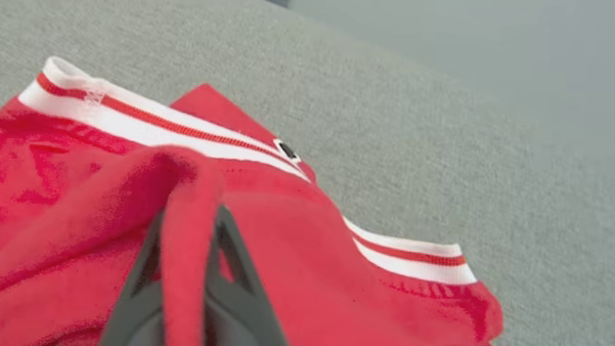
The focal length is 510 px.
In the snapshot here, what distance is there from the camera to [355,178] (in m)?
0.29

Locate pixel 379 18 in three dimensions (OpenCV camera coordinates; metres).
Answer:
(0.087, -0.197, 0.695)

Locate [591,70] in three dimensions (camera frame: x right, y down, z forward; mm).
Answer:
(324, -120, 688)

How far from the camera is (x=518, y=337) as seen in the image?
0.27 m

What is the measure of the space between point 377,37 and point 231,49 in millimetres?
429

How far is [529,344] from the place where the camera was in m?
0.27

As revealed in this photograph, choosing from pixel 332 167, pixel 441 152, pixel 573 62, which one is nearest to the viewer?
pixel 332 167

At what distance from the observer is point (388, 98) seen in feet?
1.14

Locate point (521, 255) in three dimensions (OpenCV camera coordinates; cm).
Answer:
(10.8, 4.4, 30.1)

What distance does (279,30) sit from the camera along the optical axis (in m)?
0.36

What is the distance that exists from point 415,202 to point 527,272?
0.06 m

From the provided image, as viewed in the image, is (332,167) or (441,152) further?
(441,152)

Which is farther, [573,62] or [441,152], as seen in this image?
[573,62]

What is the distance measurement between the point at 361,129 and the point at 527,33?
43.6 centimetres

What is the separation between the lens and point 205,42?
31.9cm

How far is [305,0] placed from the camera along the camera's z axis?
2.277ft

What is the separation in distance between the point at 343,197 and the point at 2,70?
19.9cm

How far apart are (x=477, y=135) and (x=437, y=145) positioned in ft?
0.12

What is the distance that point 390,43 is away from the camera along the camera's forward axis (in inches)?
28.24

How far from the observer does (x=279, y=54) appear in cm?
33.8

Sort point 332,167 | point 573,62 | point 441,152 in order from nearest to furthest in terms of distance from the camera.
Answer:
point 332,167 → point 441,152 → point 573,62

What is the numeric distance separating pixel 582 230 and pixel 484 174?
6.0 centimetres
